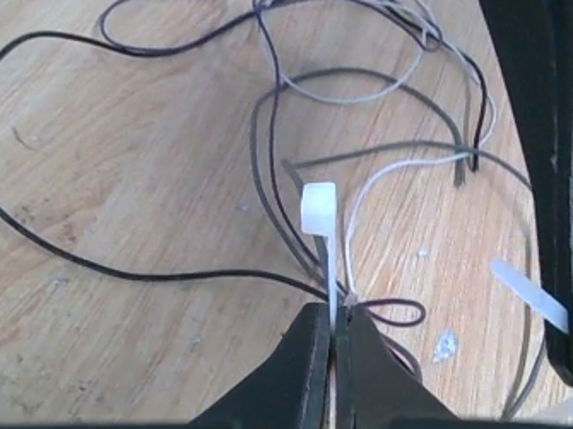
The real-world distance between point (x=173, y=269) and point (x=14, y=33) is approximately 6 in.
Point (x=202, y=286) lies at roughly 11 in from the camera.
Point (x=159, y=238) and point (x=425, y=0) are 9 in apart.
Point (x=202, y=286) and point (x=433, y=282) are 4 in apart.
Looking at point (x=14, y=33) and point (x=159, y=238), the camera sits closer to point (x=159, y=238).
